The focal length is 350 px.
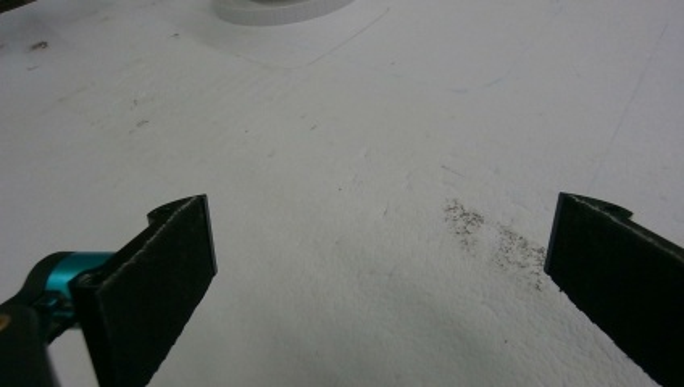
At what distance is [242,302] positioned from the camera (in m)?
0.150

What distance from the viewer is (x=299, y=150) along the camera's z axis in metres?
0.209

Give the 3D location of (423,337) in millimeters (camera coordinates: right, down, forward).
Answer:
(31, 55, 132)

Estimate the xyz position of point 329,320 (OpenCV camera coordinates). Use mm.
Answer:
(-5, 51, 140)

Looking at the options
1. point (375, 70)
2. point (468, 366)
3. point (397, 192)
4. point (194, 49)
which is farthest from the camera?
point (194, 49)

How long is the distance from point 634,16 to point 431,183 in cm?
23.3

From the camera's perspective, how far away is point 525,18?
0.283 m

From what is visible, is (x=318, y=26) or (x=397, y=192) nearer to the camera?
(x=397, y=192)

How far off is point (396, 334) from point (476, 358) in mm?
29

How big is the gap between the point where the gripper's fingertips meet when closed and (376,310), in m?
0.050

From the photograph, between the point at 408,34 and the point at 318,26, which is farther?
the point at 318,26

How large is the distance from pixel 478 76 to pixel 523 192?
10.4cm

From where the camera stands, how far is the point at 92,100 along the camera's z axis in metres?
0.279

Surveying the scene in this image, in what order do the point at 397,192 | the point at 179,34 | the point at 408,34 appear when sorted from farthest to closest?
1. the point at 179,34
2. the point at 408,34
3. the point at 397,192

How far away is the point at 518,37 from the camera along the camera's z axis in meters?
0.265

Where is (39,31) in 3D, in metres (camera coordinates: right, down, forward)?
(-0.346, -0.185, 0.399)

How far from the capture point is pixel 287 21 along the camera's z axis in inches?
12.94

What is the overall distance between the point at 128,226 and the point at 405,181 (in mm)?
149

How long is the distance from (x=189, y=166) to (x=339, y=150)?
0.091 m

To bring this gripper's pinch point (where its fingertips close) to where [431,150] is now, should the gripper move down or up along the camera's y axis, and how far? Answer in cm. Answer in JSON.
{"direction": "up", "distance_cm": 3.0}

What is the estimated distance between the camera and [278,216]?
0.584 feet

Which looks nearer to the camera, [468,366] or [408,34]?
[468,366]

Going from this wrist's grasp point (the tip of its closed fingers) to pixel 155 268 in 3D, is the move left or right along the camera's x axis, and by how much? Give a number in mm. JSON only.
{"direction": "left", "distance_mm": 46}

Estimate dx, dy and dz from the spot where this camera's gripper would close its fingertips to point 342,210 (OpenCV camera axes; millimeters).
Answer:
(-8, 2, 63)

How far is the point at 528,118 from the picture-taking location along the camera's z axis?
0.668 feet

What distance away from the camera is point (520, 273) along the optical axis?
144 millimetres

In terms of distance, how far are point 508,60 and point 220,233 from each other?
223 mm
